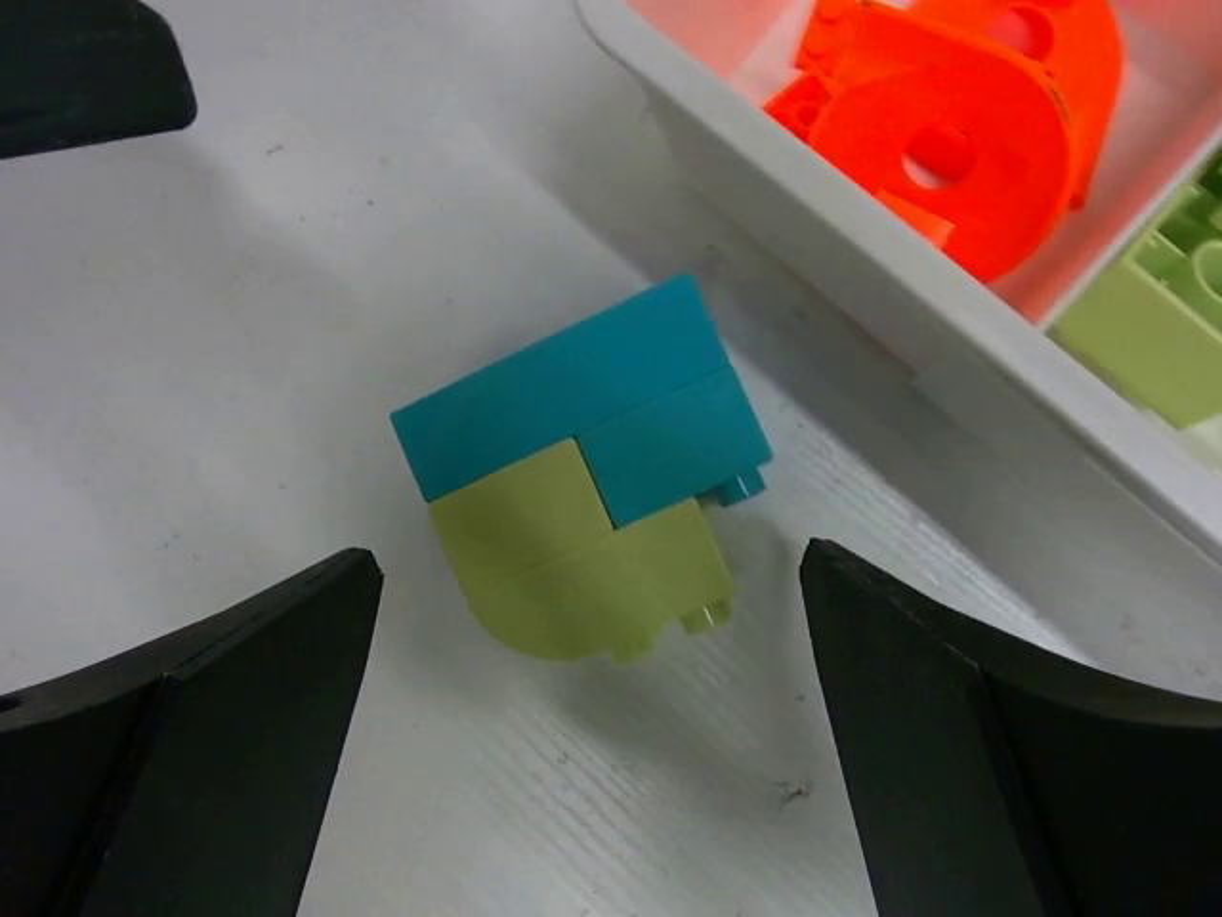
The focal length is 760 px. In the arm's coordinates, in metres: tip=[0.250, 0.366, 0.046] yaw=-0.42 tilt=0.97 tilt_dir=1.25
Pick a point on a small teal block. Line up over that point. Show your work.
Small teal block: pixel (690, 444)
Spot straight below the gripper: (588, 561)
Error right in the image ≈ 0.020 m
Error up in the image ≈ 0.021 m
Image right, in the arm's axes = (cos(yaw), sin(yaw)) = (cos(-0.42), sin(-0.42)) = (0.913, -0.408)
Image up, in the arm's axes = (-sin(yaw), cos(yaw)) = (0.408, 0.913)
Move = error right × image right + error up × image up = 0.020 × (0.913, -0.408) + 0.021 × (0.408, 0.913) = (0.027, 0.011) m
Target = tip + move = (0.250, 0.366) + (0.027, 0.011) = (0.277, 0.377) m
Length of the move = √(0.027² + 0.011²) = 0.029 m
Lined up before the move (within 0.02 m)? 0.029 ≥ 0.02, so no
